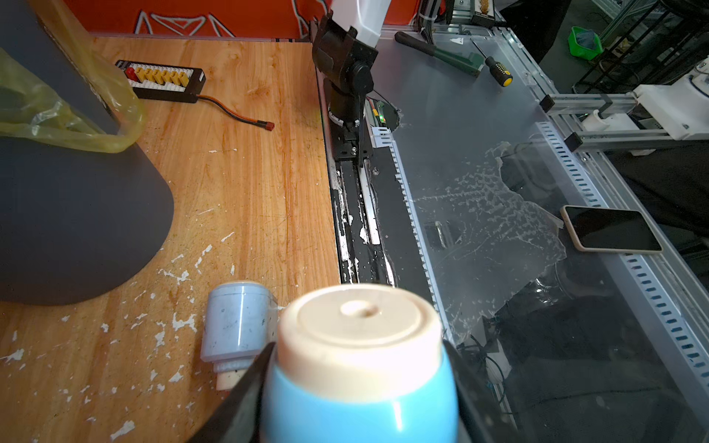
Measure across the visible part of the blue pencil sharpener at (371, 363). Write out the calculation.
Actual size ≈ 5.0 cm
Edge pixels: (269, 363), (449, 363)
Size in pixels = 449 − 269 = 180 px
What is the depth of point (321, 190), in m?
0.394
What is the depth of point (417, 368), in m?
0.060
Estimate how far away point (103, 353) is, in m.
0.266
